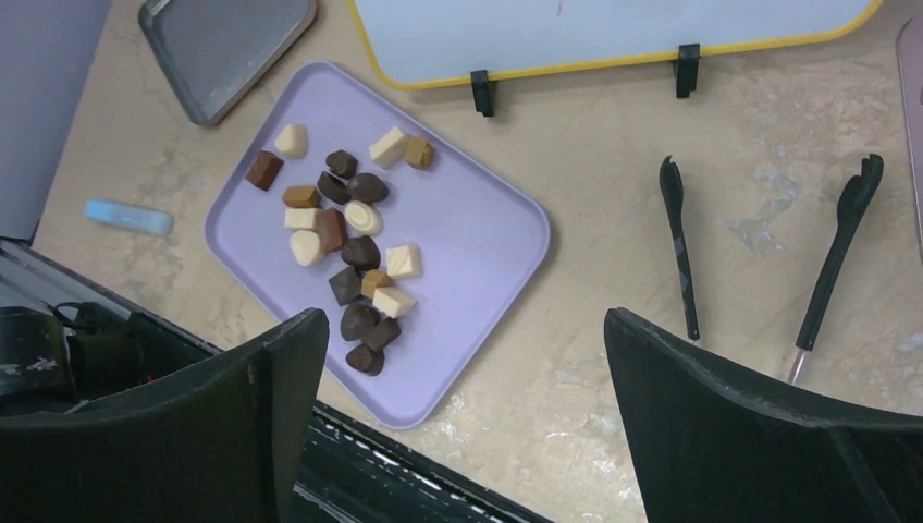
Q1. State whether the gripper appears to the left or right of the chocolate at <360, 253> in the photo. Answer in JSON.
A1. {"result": "right"}

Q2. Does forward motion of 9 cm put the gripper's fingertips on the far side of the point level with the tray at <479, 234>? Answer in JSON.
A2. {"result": false}

